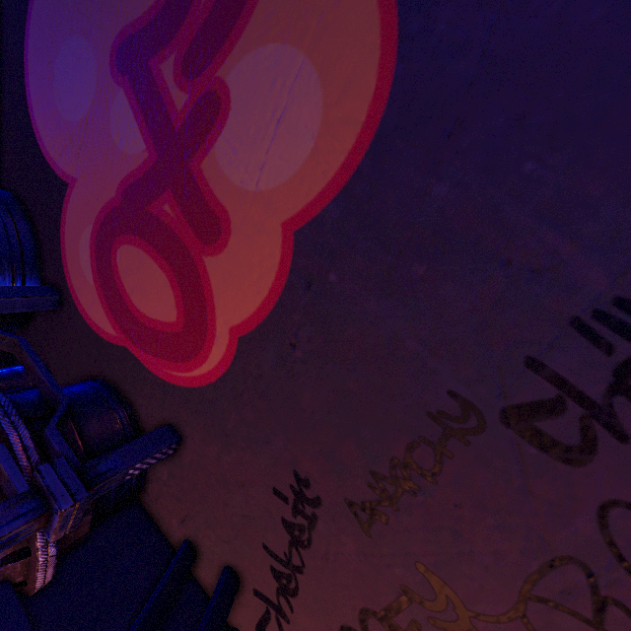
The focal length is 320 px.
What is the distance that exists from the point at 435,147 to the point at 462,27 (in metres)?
0.53

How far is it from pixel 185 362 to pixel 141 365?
0.61 meters

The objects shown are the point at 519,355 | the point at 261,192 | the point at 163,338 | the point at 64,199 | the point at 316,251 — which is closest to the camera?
the point at 519,355

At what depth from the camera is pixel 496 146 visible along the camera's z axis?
4.88 ft

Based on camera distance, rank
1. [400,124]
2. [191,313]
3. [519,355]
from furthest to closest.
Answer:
1. [191,313]
2. [400,124]
3. [519,355]

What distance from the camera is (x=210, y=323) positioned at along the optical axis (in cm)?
247

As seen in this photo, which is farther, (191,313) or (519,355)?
(191,313)

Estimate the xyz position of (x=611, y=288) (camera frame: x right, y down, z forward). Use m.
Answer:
(1.27, -0.12, 1.35)

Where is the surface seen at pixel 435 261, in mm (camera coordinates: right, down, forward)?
(633, -284, 1667)

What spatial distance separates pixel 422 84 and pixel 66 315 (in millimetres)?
3939

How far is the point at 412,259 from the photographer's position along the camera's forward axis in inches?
67.7

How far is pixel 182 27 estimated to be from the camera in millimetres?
2273

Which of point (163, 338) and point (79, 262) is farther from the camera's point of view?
point (79, 262)

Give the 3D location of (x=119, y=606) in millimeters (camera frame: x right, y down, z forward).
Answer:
(-1558, 2319, 2512)

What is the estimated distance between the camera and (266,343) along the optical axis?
224cm

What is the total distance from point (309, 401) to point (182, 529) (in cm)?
200

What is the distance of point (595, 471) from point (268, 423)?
6.04 feet

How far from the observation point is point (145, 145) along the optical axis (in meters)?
2.59

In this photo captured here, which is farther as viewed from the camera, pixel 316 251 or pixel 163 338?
pixel 163 338

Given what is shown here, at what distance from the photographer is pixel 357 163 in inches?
70.9

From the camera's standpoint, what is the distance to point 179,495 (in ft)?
9.46

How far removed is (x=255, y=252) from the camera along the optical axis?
7.20 feet

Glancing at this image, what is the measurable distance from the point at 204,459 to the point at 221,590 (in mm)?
990
